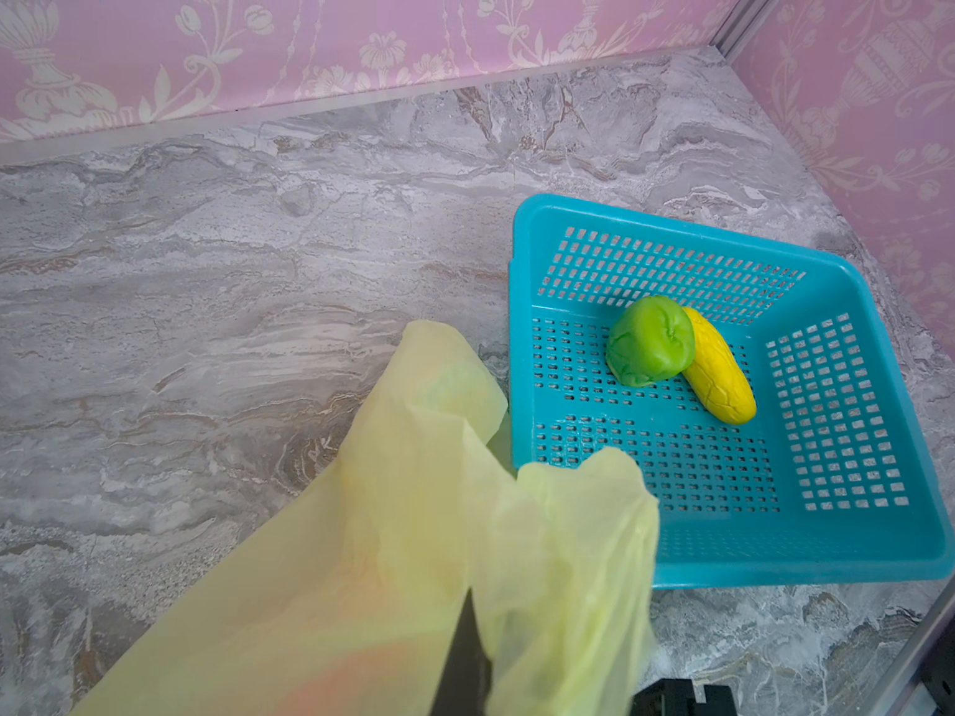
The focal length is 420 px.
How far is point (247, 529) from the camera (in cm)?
29.5
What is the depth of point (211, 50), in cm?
37.0
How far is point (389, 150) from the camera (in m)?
0.436
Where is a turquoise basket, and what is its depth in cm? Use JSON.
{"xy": [801, 495], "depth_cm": 41.0}
